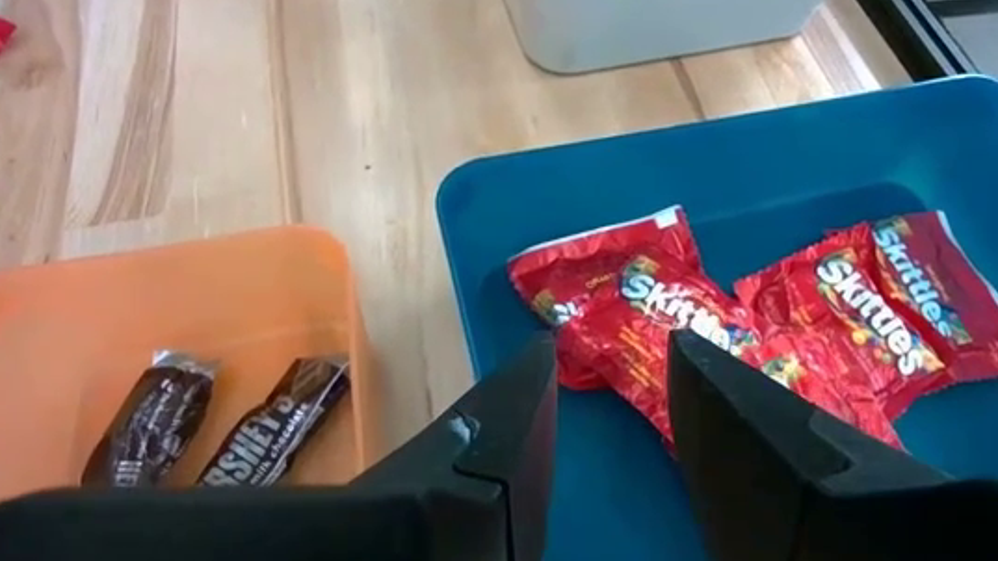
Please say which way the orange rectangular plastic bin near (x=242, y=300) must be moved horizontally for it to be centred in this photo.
right
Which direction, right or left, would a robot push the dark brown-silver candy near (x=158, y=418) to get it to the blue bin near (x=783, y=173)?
right
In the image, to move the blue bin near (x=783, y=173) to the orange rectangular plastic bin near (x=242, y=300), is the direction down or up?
down
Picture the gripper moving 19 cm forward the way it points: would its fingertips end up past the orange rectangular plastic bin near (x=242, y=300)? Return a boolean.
True
